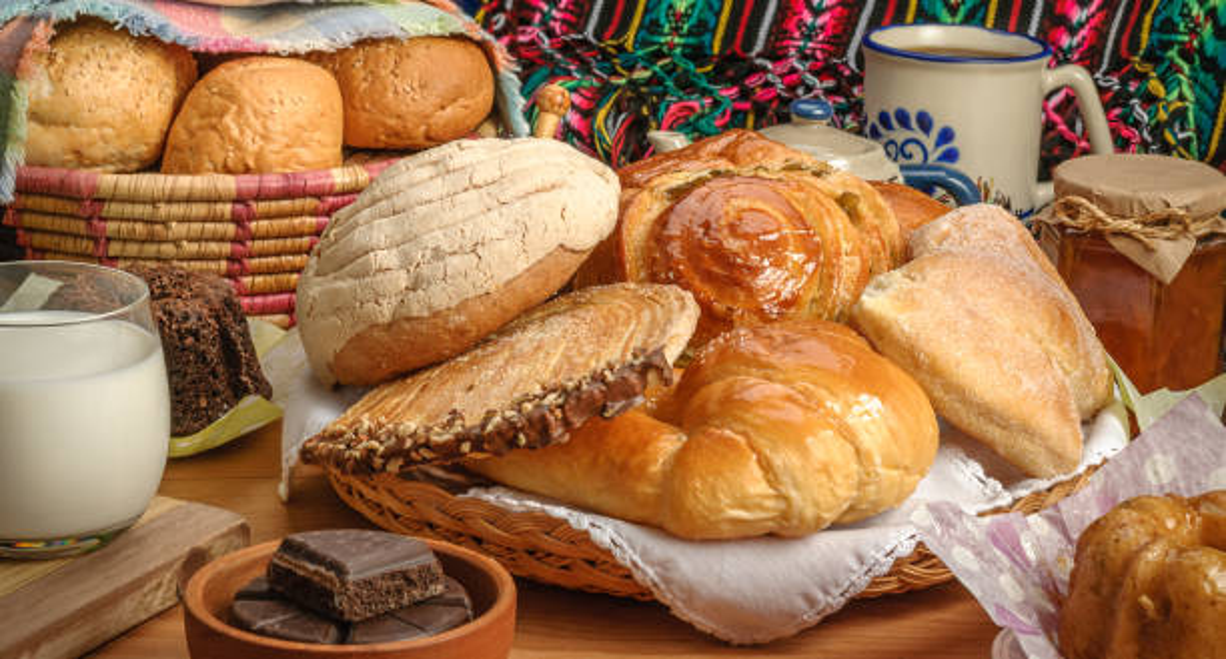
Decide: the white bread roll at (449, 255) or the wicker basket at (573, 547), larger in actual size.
the wicker basket
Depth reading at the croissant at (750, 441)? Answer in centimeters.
approx. 77.9 centimeters
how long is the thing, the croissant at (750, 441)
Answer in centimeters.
approx. 17.0 centimeters
